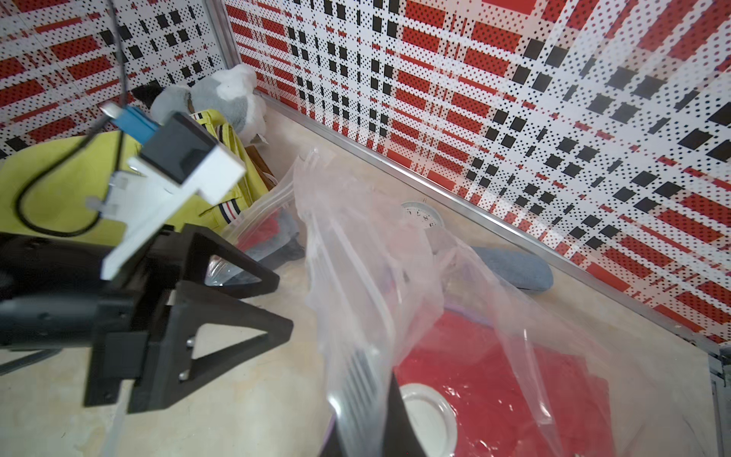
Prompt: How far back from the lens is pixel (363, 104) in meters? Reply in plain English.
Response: 0.583 meters, roughly.

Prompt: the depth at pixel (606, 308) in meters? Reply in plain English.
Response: It's about 0.458 meters away.

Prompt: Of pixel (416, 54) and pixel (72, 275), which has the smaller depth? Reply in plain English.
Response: Pixel (72, 275) is closest.

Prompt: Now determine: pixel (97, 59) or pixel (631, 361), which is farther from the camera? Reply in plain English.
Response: Pixel (97, 59) is the farther one.

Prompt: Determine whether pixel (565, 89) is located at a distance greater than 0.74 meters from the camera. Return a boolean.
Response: False

